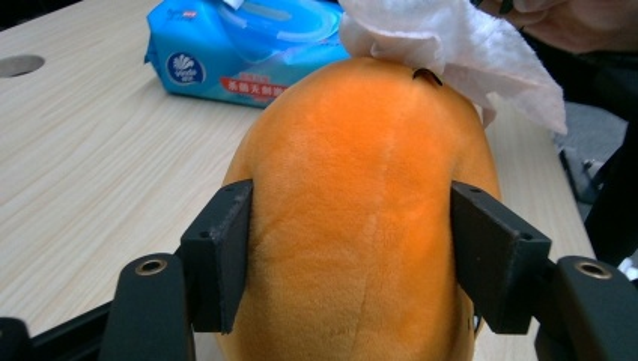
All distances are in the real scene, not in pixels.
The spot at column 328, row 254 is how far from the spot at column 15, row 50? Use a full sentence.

The vector from the spot at column 15, row 50 to the spot at column 328, row 254 has a length of 0.454 meters.

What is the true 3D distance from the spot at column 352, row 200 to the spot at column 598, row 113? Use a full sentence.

The straight-line distance between the spot at column 352, row 200 and the spot at column 598, row 113 is 1.968 meters.

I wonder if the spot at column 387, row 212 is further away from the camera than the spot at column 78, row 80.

No.

